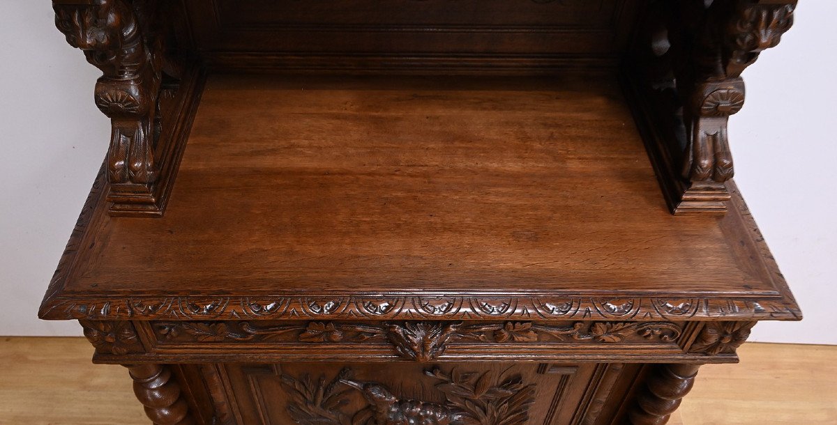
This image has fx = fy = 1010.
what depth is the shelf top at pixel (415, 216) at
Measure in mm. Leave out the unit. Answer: 1567
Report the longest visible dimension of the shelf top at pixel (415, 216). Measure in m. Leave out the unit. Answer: 1.040
